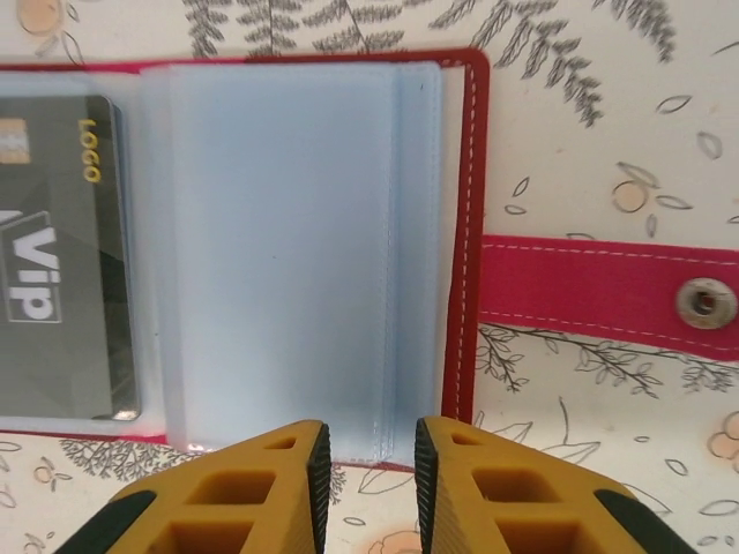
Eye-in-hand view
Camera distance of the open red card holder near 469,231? 0.111 m.
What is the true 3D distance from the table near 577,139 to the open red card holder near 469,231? 0.032 m.
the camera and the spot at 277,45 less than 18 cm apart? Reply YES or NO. YES.
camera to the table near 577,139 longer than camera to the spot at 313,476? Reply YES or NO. YES.
